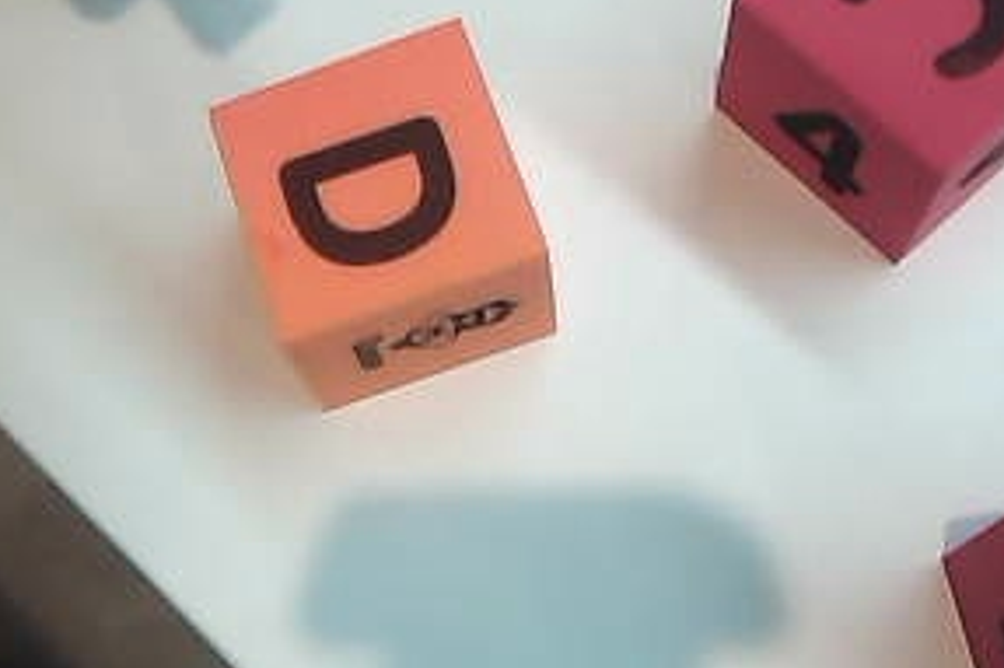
Could you tell me the width of the orange block at (393, 229)? -> 2 in
i need the depth for the orange block at (393, 229) -> 11 in
